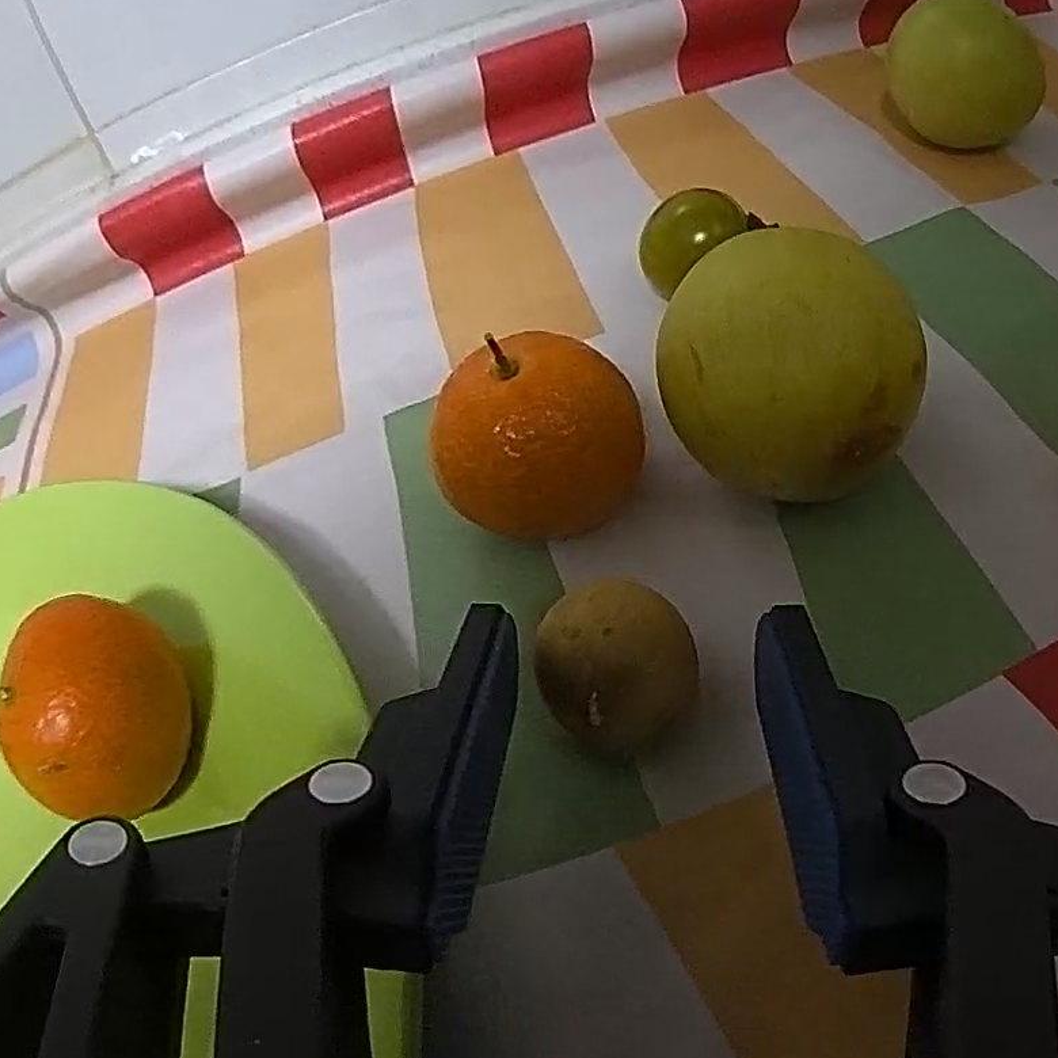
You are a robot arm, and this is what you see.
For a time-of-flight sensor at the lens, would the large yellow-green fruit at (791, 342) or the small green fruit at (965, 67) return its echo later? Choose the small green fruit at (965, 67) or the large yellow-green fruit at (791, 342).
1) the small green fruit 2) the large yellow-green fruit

1

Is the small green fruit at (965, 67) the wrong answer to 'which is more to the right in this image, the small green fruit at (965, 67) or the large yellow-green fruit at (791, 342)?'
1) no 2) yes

1

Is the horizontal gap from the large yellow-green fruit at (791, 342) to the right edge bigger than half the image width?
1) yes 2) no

2

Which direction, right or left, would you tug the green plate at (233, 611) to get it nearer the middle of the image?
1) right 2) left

1

